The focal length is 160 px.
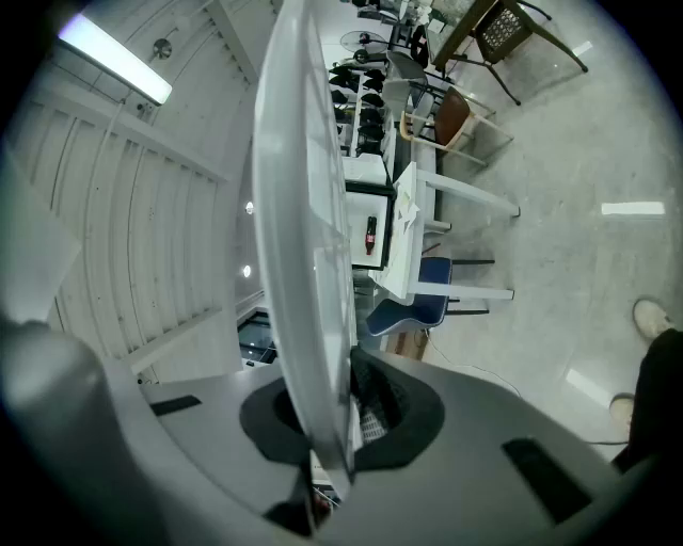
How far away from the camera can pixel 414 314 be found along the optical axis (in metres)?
0.921

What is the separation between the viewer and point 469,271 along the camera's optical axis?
112.6cm

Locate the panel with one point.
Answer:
(304, 214)

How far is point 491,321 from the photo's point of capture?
88.1 cm

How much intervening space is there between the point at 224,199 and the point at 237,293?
3769 millimetres

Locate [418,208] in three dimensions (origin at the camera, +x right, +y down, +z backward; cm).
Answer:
(27.9, -24.2, -55.4)

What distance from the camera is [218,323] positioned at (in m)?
1.932

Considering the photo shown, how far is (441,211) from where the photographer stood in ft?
4.912

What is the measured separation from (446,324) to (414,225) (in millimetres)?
1254

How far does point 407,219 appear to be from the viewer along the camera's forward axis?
634 millimetres

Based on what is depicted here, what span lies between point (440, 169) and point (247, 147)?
9.312 feet

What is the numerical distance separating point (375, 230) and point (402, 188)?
12.51 inches

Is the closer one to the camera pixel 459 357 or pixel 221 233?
pixel 459 357

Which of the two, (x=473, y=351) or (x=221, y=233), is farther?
(x=221, y=233)

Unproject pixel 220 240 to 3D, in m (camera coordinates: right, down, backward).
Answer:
(-1.762, -0.457, -1.936)

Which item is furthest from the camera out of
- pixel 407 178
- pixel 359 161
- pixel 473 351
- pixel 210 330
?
pixel 210 330

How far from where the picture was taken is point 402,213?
0.678 metres

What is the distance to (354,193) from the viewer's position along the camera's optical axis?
2.545 feet
